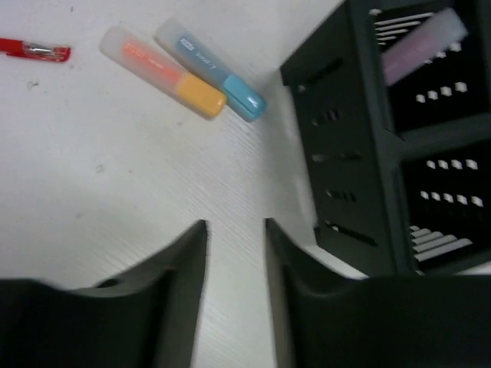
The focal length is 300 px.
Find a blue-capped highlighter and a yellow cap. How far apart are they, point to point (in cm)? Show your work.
Blue-capped highlighter: at (174, 38), depth ≈ 27.4 cm
Yellow cap: at (195, 91), depth ≈ 27.2 cm
Offset in the image plane ≈ 5.3 cm
Depth offset = 27.4 - 27.2 = 0.2 cm
Distance = √(offset in the image plane² + depth offset²) = √(5.3² + 0.2²) = 5.3 cm
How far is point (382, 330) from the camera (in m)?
0.030
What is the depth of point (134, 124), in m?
0.279
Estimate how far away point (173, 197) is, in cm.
28.9
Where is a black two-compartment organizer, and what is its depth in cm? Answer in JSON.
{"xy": [396, 153], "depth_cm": 18.7}
